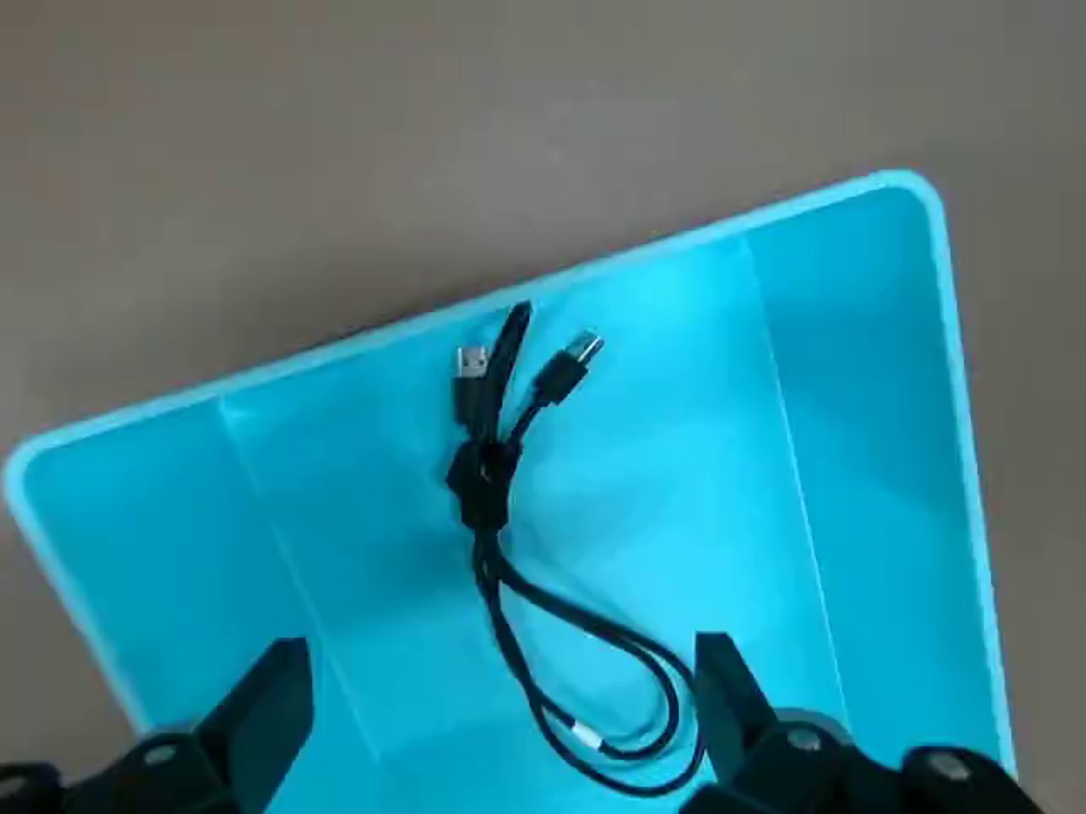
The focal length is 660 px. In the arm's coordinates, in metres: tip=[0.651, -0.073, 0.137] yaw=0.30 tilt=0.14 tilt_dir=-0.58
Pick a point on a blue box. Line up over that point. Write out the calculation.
Blue box: pixel (755, 473)
Going straight down, the gripper lands at: (500, 480)
Error right in the picture ≈ 0.111 m
Error up in the picture ≈ -0.003 m
Picture right, in the arm's axes = (cos(yaw), sin(yaw)) = (cos(0.30), sin(0.30)) = (0.955, 0.296)
Picture up, in the arm's axes = (-sin(yaw), cos(yaw)) = (-0.296, 0.955)
Move = error right × picture right + error up × picture up = 0.111 × (0.955, 0.296) + (-0.003) × (-0.296, 0.955) = (0.107, 0.030) m
New position = tip + move = (0.651, -0.073) + (0.107, 0.030) = (0.758, -0.043) m
Length of the move = √(0.107² + 0.030²) = 0.111 m
Lined up before moving (within 0.02 m)? 0.111 ≥ 0.02, so no
